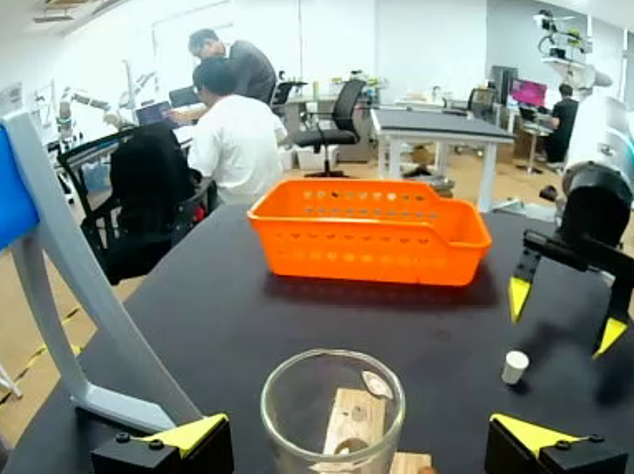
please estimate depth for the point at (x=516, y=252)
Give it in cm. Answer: 48.5
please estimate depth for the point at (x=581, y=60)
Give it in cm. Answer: 155.6
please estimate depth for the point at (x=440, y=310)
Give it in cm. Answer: 37.4
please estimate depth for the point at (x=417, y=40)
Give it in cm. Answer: 433.0
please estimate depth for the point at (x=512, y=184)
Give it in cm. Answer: 316.3
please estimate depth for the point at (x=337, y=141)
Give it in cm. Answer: 282.9
